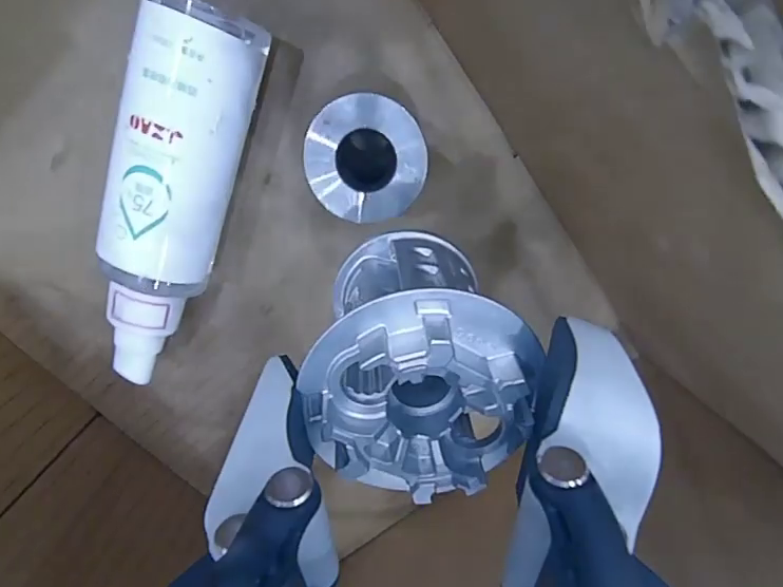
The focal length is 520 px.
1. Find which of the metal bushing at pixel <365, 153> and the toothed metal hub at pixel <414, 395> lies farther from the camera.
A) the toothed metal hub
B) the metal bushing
B) the metal bushing
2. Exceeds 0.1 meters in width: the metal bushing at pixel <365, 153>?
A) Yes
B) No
B) No
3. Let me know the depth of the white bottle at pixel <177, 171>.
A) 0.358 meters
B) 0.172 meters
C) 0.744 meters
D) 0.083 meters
B) 0.172 meters
